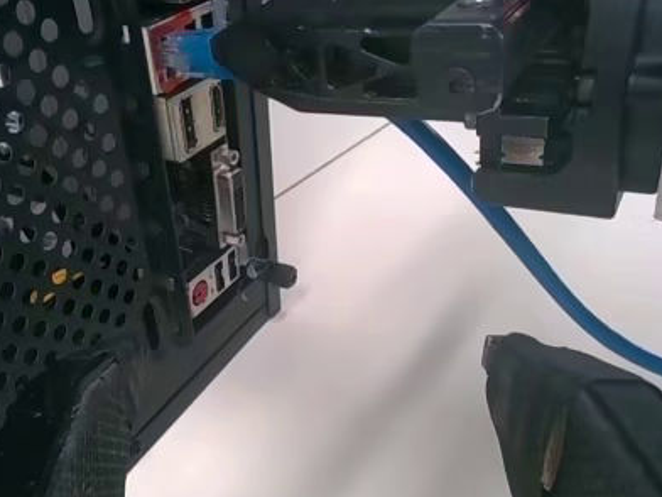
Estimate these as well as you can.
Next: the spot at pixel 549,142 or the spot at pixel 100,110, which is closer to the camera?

the spot at pixel 549,142

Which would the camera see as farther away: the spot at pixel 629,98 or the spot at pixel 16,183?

the spot at pixel 16,183

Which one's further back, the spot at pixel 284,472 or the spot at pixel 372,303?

the spot at pixel 372,303

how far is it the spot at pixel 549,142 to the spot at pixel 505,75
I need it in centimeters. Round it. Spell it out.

three centimetres

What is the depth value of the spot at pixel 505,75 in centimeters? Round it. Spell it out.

ten centimetres

